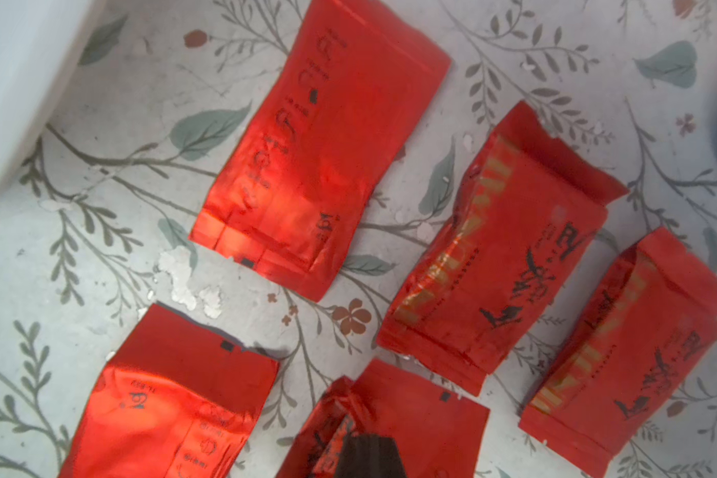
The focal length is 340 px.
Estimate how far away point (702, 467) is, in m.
0.189
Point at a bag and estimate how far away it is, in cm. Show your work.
Position in the image: (647, 330)
Opposite edges: (547, 445), (699, 260)
Apparent size = sqrt((699 - 547)^2 + (445 - 260)^2) = 239 px
Actual size: about 10.4 cm
Distance from the camera = focal length * actual size / apparent size = 340 * 10.4 / 239 = 14.8 cm
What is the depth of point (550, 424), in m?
0.164
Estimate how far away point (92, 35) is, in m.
0.121
